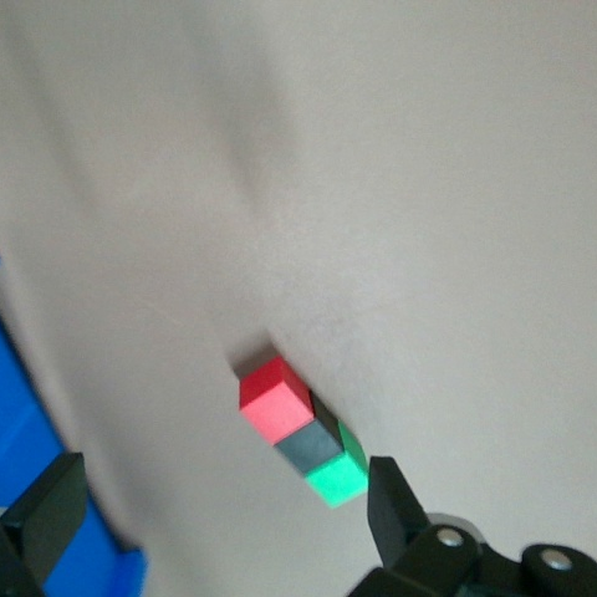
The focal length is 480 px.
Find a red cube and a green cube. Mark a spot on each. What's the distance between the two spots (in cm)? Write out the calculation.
Red cube: pixel (274, 397), depth ≈ 28.7 cm
Green cube: pixel (337, 479), depth ≈ 30.9 cm
Gap in the image plane ≈ 7.1 cm
Depth gap = 30.9 - 28.7 = 2.2 cm
Straight-line distance = sqrt(gap in the image plane^2 + depth gap^2) = sqrt(7.1^2 + 2.2^2) = 7.4 cm
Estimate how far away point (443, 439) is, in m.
0.335
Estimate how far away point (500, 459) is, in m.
0.339
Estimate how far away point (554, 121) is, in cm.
26.3
